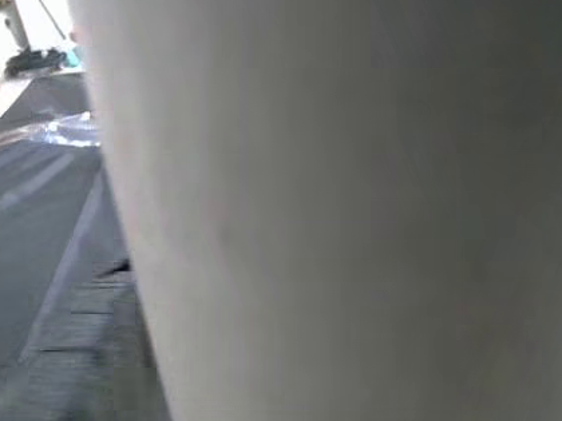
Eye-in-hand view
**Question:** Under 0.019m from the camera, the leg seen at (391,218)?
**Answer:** No

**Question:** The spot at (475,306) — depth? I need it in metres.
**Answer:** 0.050

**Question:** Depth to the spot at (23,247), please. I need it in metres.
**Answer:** 0.438

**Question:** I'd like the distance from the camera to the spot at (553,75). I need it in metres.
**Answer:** 0.040

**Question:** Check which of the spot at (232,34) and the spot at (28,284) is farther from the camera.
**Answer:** spot at (28,284)

